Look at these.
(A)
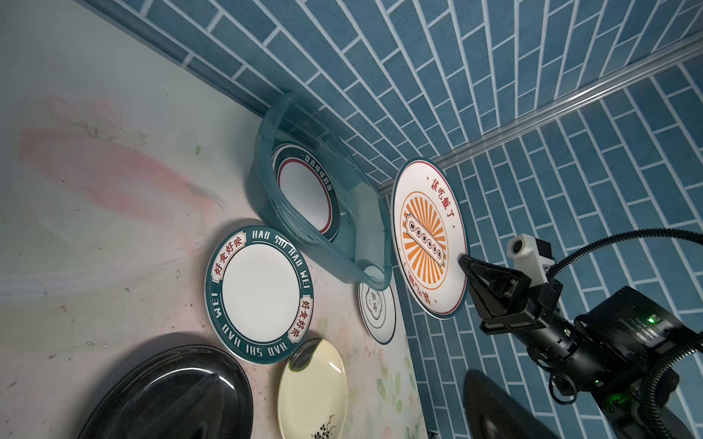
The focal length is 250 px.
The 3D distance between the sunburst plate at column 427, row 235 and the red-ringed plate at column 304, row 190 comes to 26.4 cm.
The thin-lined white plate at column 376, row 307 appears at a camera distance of 62.5 cm.
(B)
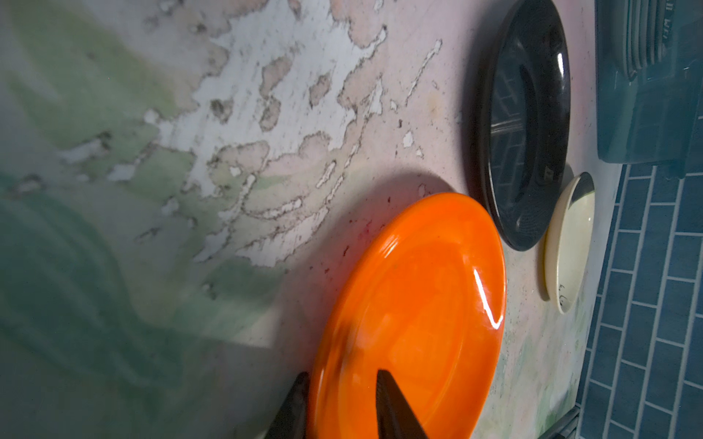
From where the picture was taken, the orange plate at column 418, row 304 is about 12.3 cm away.
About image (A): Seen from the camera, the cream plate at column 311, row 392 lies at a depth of 38.6 cm.
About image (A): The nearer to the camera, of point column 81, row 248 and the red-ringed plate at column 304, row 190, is point column 81, row 248.
